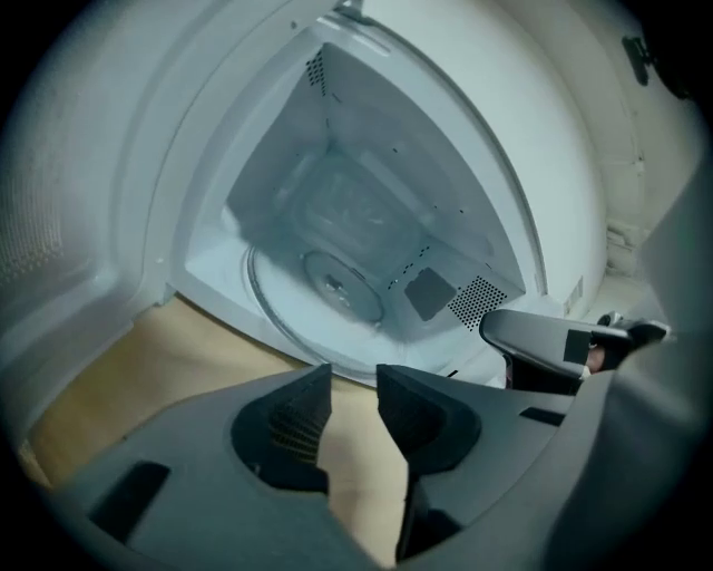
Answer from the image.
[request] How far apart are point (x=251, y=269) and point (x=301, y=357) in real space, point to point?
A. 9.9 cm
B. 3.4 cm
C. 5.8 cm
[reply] A
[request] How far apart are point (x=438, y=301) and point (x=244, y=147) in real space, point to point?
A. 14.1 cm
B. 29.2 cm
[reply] B
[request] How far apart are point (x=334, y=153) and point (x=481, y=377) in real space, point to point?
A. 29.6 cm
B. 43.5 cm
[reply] B
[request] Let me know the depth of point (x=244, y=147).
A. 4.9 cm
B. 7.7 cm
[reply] B
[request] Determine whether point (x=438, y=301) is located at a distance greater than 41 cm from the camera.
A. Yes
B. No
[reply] B
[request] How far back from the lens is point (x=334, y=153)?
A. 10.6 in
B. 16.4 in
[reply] A
